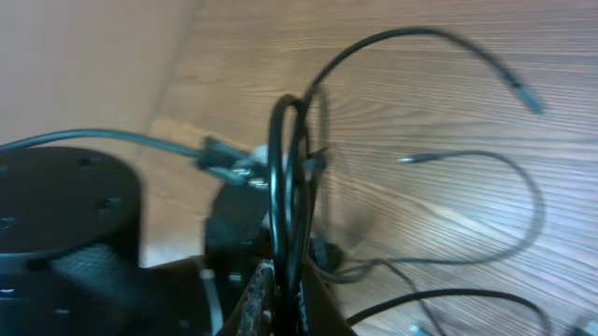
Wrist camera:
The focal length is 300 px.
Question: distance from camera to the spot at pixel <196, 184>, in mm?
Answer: 636mm

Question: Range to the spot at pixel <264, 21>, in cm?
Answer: 65.0cm

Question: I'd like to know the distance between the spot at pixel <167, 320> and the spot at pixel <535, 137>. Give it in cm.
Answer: 40.4cm

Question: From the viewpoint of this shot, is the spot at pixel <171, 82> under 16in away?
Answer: nope

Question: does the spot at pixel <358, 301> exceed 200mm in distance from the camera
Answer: yep

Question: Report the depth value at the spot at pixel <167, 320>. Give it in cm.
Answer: 14.9cm

